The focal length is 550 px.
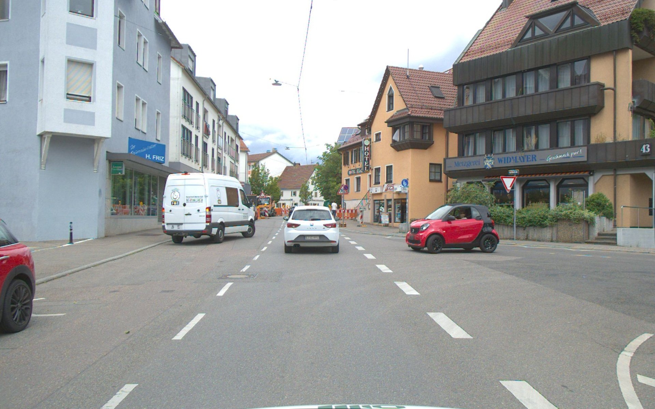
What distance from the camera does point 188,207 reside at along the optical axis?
2063 cm

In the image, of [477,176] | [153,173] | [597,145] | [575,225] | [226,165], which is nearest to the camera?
[575,225]

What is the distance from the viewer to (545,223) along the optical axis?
977 inches

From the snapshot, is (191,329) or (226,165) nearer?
(191,329)

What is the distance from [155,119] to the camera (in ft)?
99.1

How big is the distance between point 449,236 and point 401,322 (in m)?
10.6

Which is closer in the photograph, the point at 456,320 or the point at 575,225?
the point at 456,320

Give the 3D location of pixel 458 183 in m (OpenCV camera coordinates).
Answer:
(7.57, -1.00, 33.28)

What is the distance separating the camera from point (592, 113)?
2708cm

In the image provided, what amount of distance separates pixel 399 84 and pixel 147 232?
2246cm

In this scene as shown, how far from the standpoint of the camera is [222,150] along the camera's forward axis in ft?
202

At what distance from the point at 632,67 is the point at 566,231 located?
853 centimetres

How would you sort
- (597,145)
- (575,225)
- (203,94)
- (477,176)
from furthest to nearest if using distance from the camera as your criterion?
(203,94) → (477,176) → (597,145) → (575,225)

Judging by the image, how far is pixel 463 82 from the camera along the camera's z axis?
109 ft

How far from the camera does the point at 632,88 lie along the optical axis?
26.1 meters

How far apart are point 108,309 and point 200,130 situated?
41.8 m

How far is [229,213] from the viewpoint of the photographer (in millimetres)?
22394

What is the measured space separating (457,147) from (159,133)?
841 inches

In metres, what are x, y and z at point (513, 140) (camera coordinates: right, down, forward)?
(10.19, -3.23, 31.04)

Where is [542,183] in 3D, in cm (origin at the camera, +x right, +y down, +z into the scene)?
(1348, -108, 3543)

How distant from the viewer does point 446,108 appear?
134 ft

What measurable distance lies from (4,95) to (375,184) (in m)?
28.3

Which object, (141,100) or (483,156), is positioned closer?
(141,100)
